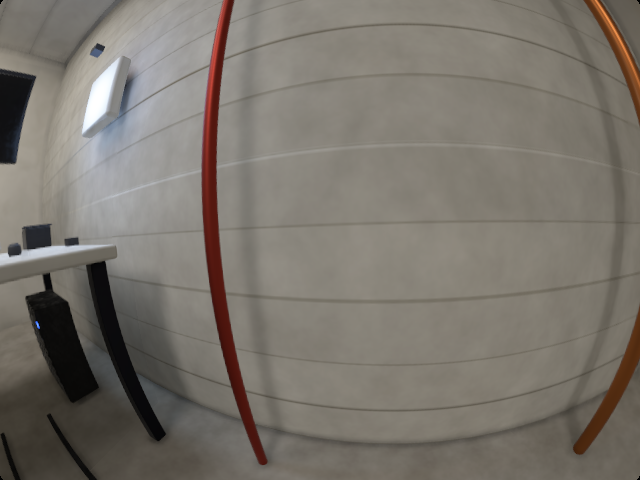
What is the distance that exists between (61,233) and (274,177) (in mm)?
2032

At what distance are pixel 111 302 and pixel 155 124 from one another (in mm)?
682

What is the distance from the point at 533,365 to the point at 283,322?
2.766 feet

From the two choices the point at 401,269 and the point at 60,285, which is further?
the point at 60,285

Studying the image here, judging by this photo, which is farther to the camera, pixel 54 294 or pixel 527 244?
pixel 54 294

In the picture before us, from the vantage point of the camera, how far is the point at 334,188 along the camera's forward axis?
0.59 m

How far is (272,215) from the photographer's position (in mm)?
634

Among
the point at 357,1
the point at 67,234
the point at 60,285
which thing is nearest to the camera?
the point at 357,1

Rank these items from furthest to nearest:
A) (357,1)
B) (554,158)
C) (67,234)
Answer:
(67,234) → (357,1) → (554,158)

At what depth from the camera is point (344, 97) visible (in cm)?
55.1

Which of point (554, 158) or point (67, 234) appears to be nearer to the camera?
point (554, 158)

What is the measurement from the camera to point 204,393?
2.655 feet

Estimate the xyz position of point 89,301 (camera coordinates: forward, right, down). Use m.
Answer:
(1.038, -1.547, 0.413)

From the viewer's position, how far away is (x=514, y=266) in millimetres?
489

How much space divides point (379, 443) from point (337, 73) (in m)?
1.22

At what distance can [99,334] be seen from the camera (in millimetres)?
1058

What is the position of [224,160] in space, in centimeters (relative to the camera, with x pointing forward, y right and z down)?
(65.3, -28.6, -23.8)

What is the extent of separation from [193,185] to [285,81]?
1.420ft

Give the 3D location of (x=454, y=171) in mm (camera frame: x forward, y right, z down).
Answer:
(509, 331, -168)

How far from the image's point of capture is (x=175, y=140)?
696 millimetres

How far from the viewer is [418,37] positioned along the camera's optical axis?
474 mm

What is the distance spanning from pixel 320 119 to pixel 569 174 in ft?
2.49

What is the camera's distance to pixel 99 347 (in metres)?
1.10
